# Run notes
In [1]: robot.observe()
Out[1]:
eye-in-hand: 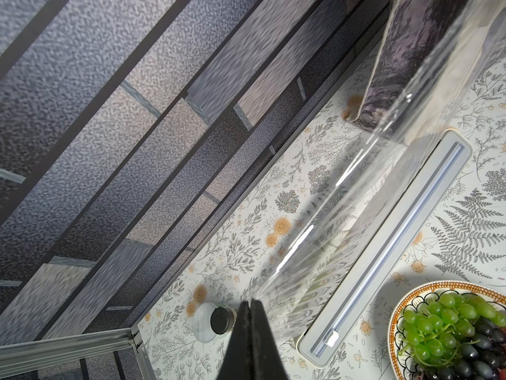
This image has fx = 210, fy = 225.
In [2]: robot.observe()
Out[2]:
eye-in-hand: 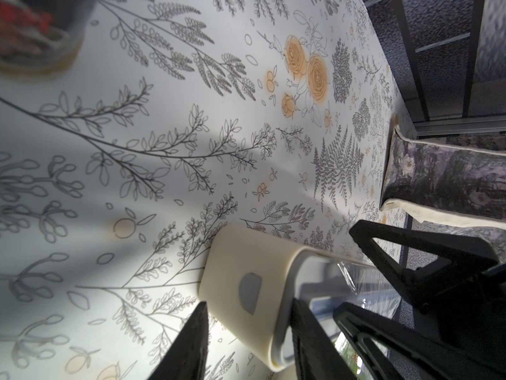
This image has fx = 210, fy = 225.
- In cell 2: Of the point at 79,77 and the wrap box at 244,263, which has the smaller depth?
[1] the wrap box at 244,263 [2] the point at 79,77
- 2
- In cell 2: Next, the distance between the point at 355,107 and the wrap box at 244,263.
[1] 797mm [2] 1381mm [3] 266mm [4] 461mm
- 3
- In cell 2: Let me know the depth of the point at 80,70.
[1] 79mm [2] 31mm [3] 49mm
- 1
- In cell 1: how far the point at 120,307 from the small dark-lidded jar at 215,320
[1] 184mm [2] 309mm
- 2
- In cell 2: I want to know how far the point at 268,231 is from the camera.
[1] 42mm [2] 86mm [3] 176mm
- 3
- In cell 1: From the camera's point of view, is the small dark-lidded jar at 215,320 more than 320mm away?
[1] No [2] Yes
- 2
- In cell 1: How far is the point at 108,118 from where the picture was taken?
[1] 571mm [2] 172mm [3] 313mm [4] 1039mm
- 3
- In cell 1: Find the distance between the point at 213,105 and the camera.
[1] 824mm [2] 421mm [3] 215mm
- 2
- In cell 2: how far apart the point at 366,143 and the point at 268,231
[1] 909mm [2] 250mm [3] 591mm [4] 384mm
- 2
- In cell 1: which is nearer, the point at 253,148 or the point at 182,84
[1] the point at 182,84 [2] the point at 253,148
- 1
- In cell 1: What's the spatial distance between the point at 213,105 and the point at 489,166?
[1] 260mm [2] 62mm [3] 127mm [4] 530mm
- 4
